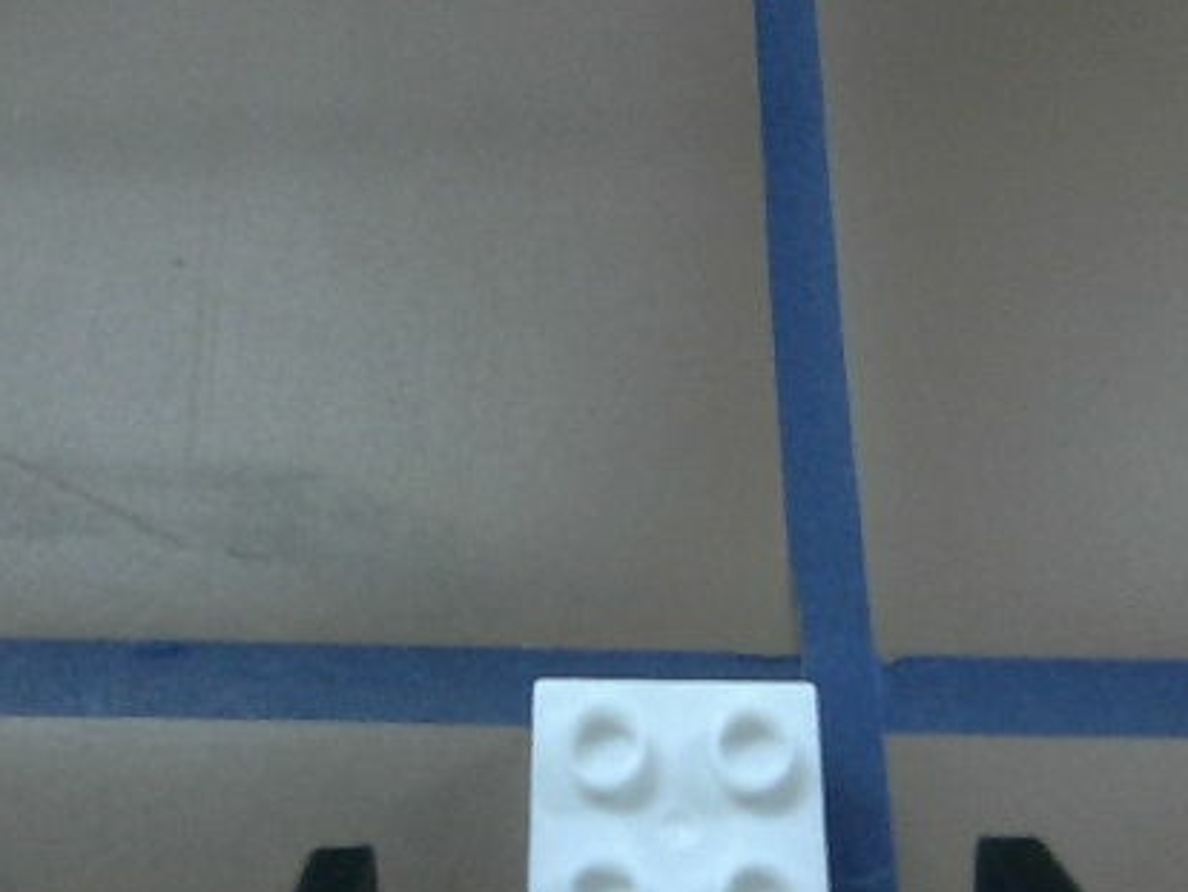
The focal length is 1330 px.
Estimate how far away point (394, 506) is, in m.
0.181
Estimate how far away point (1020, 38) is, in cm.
21.7
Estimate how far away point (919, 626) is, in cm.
17.3
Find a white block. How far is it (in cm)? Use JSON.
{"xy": [678, 867], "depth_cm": 14.0}
